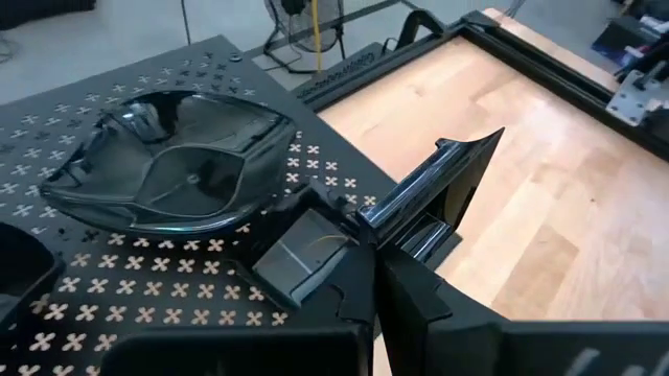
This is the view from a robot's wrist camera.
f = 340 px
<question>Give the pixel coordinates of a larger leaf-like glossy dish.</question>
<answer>(171, 162)</answer>
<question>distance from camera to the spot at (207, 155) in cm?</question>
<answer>15.8</answer>
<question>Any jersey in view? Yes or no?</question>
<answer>no</answer>
